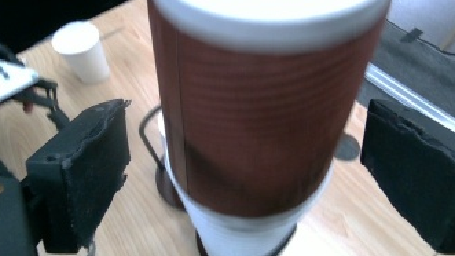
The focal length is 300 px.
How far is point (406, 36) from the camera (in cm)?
148.9
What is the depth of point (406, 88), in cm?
129.9
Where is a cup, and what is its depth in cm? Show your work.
Position in the image: (76, 43)
Edge pixels: (70, 22), (88, 83)
Apparent size = sqrt((88 - 70)**2 + (83 - 22)**2) = 64 px
Real size ~ 10.8 cm
Distance from the camera = focal length * real size / apparent size = 300 * 10.8 / 64 = 50.6 cm
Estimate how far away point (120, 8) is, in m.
0.680
